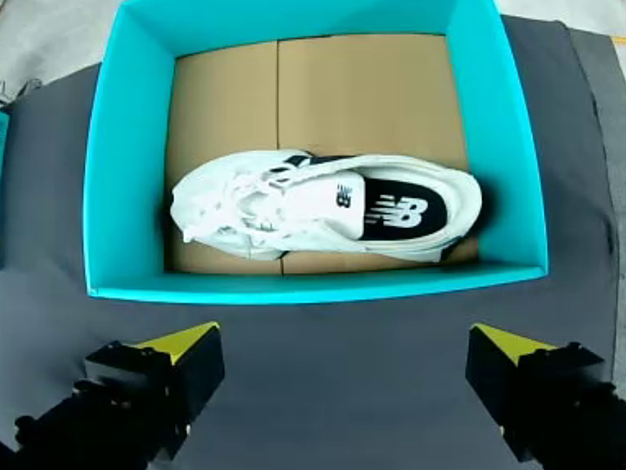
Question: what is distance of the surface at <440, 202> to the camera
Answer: About 302 millimetres from the camera.

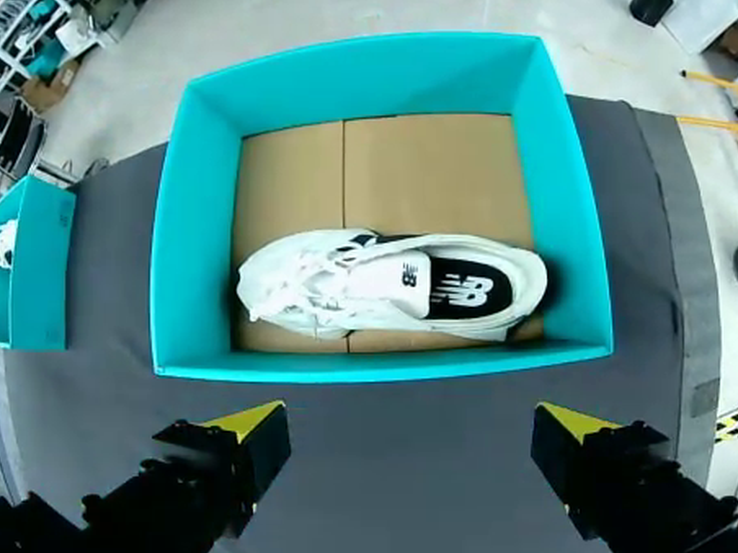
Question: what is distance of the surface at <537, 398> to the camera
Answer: About 326 millimetres from the camera.

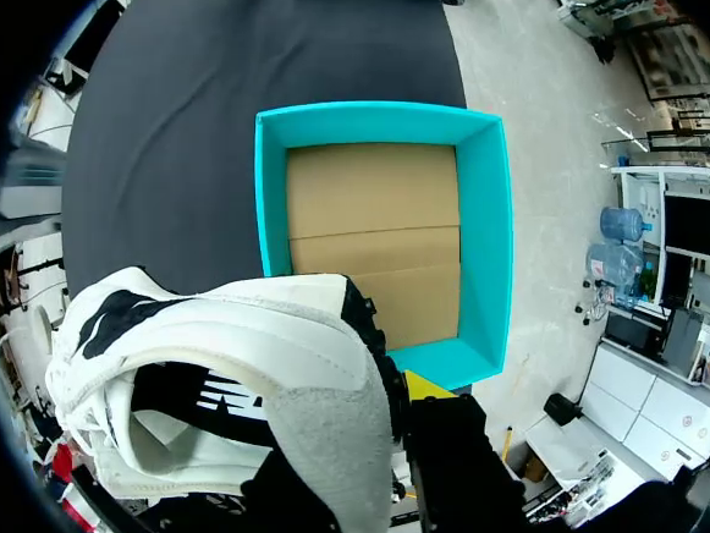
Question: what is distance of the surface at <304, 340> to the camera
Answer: About 72 millimetres from the camera.

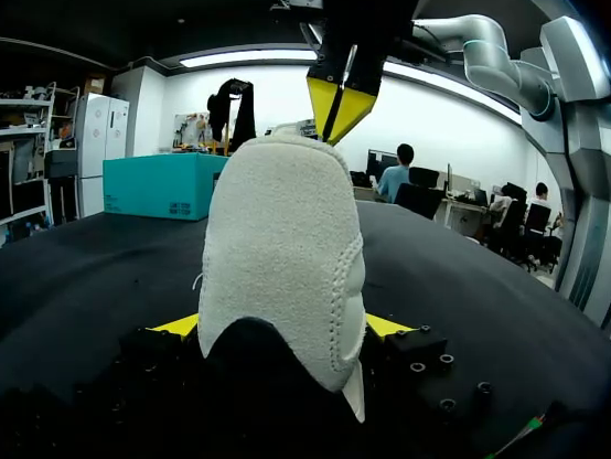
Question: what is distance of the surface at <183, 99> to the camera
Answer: About 2951 millimetres from the camera.

